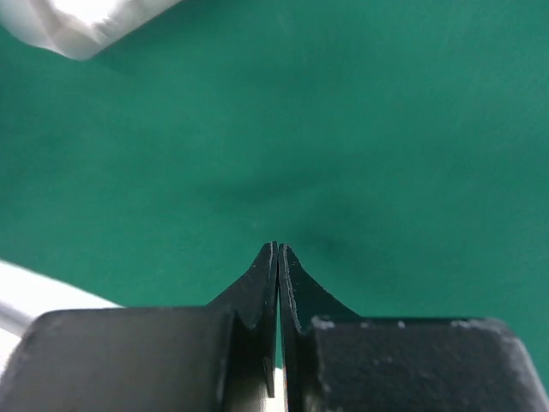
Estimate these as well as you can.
- how much farther the cloth at (386, 129) is than the spot at pixel (366, 363): 10.6 cm.
- the spot at pixel (366, 363)–the cloth at (386, 129) distance: 12.1 cm.
- Distance (the spot at pixel (414, 208), the spot at pixel (485, 289)): 5.7 cm.
- depth gap the spot at pixel (34, 214) vs the spot at pixel (258, 265): 7.6 cm.
